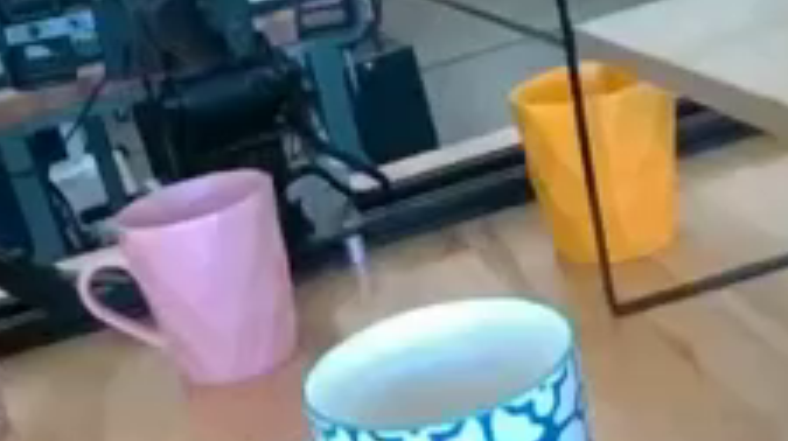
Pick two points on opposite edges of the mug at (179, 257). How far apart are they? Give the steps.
Physical size ~ 11.5 cm
Endpoints: (166, 186), (202, 382)
Apparent size = sqrt((202 - 166)**2 + (382 - 186)**2) = 199 px
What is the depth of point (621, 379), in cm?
52.3
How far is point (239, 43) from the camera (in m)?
0.56
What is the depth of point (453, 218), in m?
0.78
